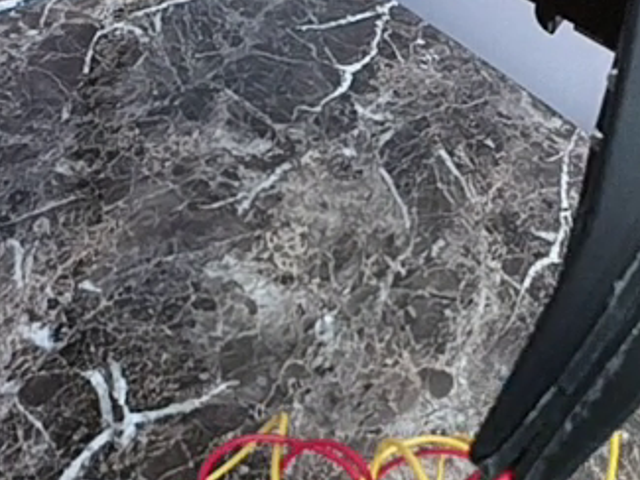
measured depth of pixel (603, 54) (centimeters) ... 50.7
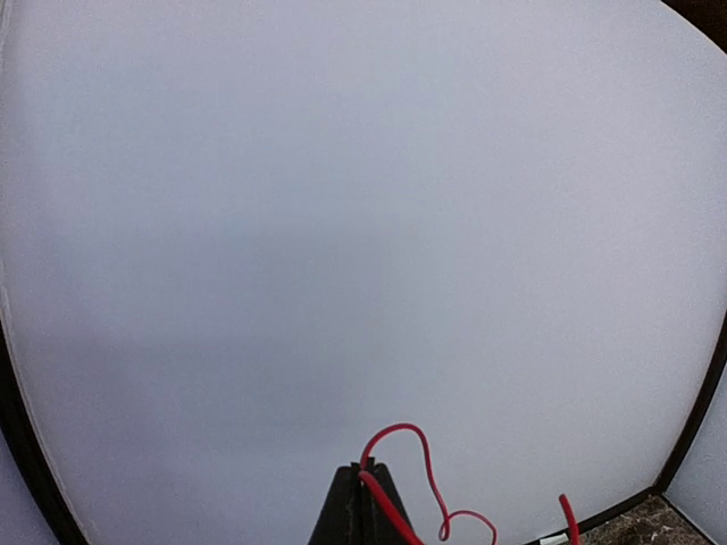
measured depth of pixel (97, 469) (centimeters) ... 35.9
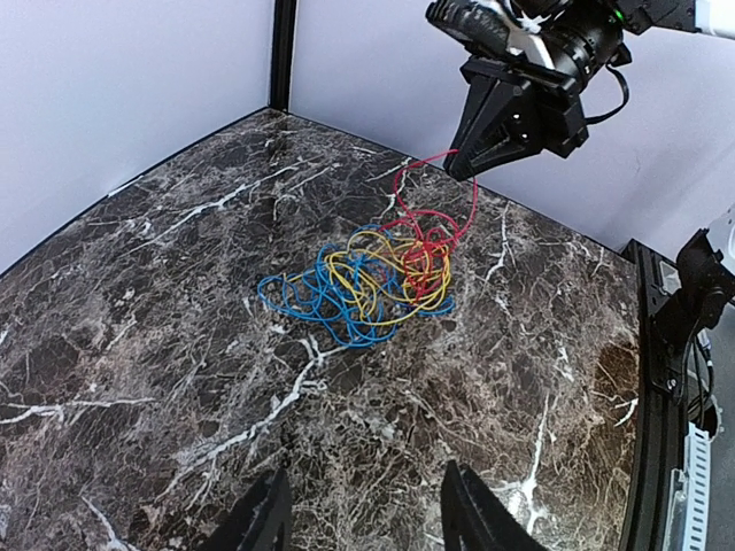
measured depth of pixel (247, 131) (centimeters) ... 61.5
